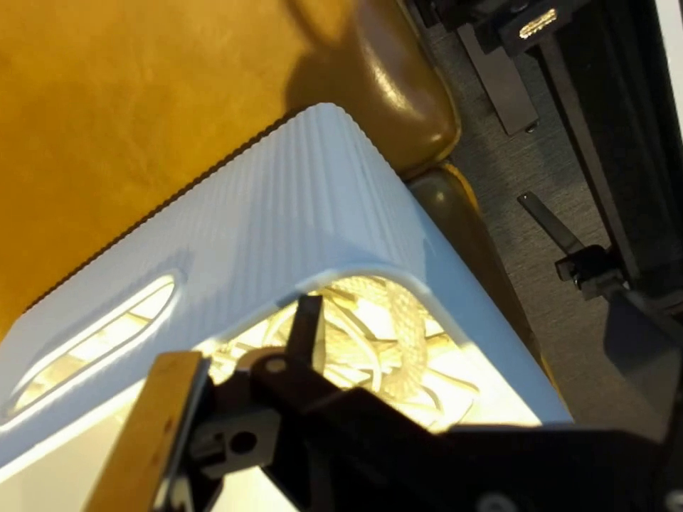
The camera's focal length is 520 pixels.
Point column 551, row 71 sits 30.1 cm from the camera.
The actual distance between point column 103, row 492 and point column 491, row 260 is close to 35.0 cm.
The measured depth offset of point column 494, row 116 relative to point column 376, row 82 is 77.7 cm.
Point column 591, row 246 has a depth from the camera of 46.2 cm.
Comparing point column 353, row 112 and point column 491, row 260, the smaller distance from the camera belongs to point column 353, row 112.
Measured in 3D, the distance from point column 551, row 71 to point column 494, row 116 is 82.1 cm.
